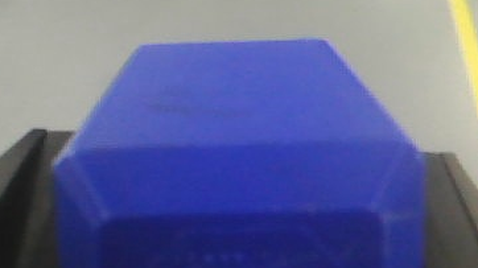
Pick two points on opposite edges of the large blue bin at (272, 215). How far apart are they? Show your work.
Physical size ~ 4.4 cm
Opposite edges: (57, 215), (423, 215)
Size in the image = 423 - 57 = 366 px
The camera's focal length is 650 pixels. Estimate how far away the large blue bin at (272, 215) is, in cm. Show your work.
Depth = focal length * physical size / size in the image = 650 * 4.4 / 366 = 7.8 cm
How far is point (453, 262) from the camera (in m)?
0.084
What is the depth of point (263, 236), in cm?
7.2
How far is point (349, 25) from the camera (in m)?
2.136
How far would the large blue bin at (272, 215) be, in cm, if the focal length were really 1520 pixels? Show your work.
Depth = focal length * physical size / size in the image = 1520 * 4.4 / 366 = 18.3 cm
